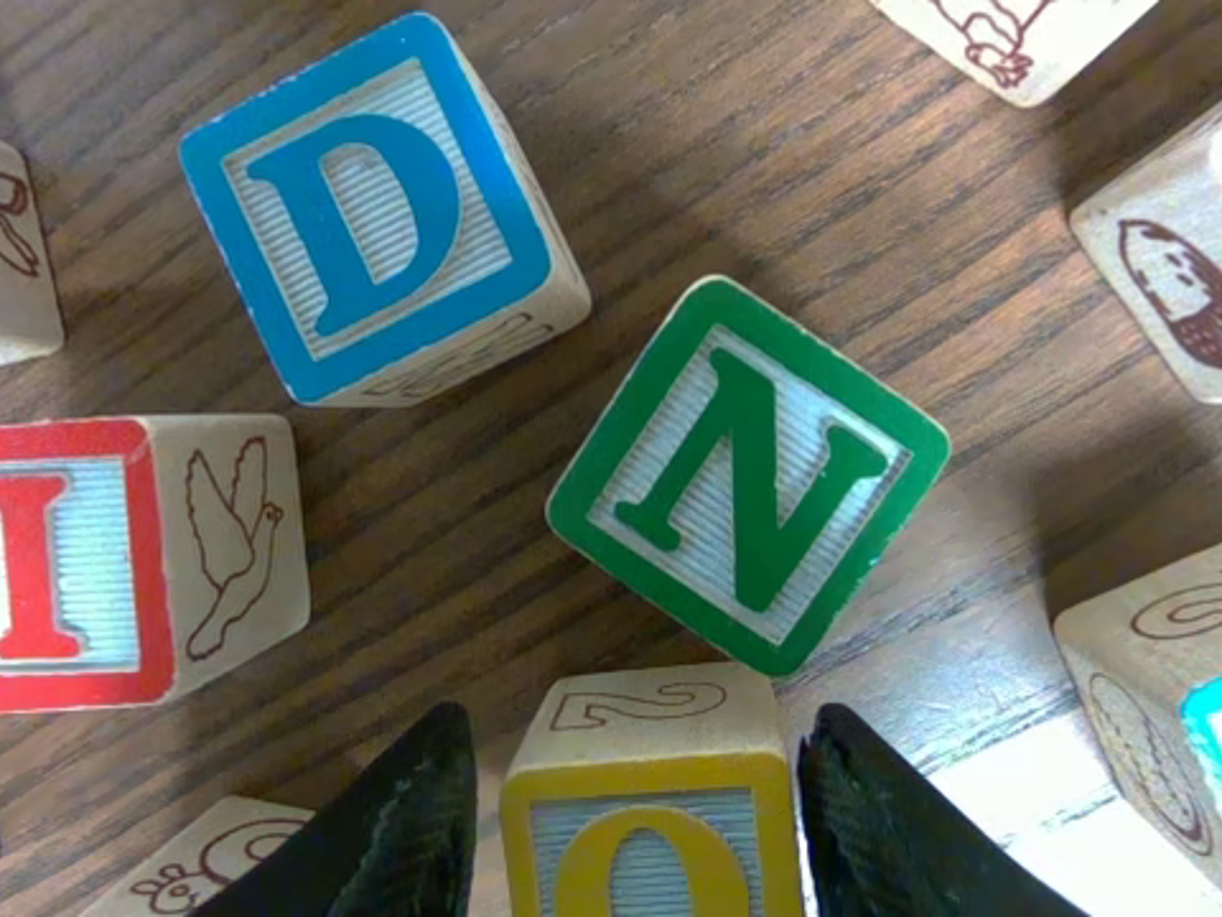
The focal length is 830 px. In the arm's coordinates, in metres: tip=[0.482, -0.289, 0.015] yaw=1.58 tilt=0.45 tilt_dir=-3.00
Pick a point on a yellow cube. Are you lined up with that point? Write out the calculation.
Yellow cube: pixel (645, 790)
Where the gripper would land: (624, 752)
Offset right in the picture: about 0.003 m
Offset up in the picture: about 0.002 m
Picture right, in the arm's axes = (cos(yaw), sin(yaw)) = (cos(1.58), sin(1.58)) = (-0.009, 1.000)
Picture up, in the arm's axes = (-sin(yaw), cos(yaw)) = (-1.000, -0.009)
Move = offset right * picture right + offset up * picture up = 0.003 * (-0.009, 1.000) + 0.002 * (-1.000, -0.009) = (-0.002, 0.003) m
Goal = tip + move = (0.482, -0.289) + (-0.002, 0.003) = (0.480, -0.286) m
Distance to move = sqrt((-0.002)^2 + 0.003^2) = 0.004 m
Lined up (within 0.02 m)? 0.004 < 0.02, so yes
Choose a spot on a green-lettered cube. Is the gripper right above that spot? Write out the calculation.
Green-lettered cube: pixel (754, 472)
Where the gripper would land: (624, 752)
Offset right in the picture: about 0.013 m
Offset up in the picture: about 0.033 m
Picture right, in the arm's axes = (cos(yaw), sin(yaw)) = (cos(1.58), sin(1.58)) = (-0.009, 1.000)
Picture up, in the arm's axes = (-sin(yaw), cos(yaw)) = (-1.000, -0.009)
Move = offset right * picture right + offset up * picture up = 0.013 * (-0.009, 1.000) + 0.033 * (-1.000, -0.009) = (-0.033, 0.013) m
Goal = tip + move = (0.482, -0.289) + (-0.033, 0.013) = (0.449, -0.276) m
Distance to move = sqrt((-0.033)^2 + 0.013^2) = 0.035 m
Lined up (within 0.02 m)? 0.035 >= 0.02, so no
